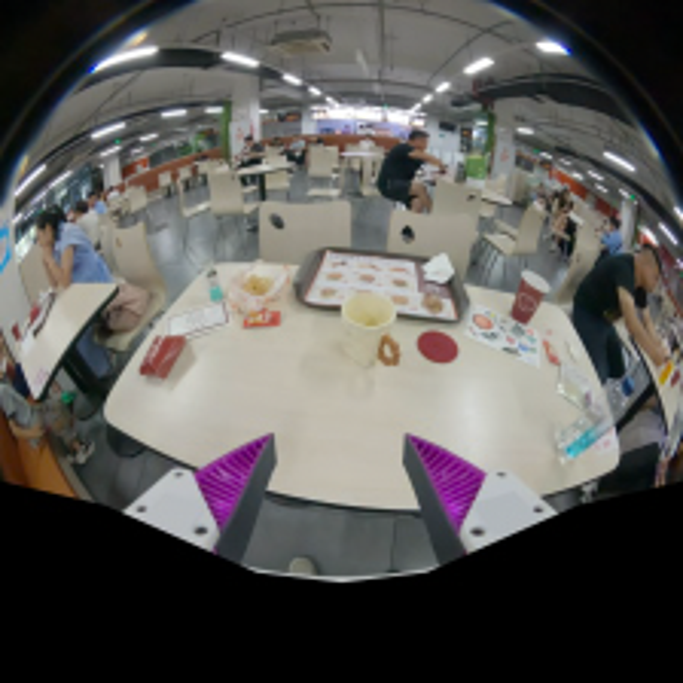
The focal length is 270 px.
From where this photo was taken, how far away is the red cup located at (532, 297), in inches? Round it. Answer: 21 in
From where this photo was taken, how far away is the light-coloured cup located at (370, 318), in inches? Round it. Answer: 19 in
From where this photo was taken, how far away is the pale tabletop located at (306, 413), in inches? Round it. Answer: 16 in
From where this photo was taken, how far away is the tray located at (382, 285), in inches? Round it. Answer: 26 in
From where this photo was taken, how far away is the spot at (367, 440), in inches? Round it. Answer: 15 in
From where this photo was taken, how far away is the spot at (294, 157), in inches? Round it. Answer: 199 in
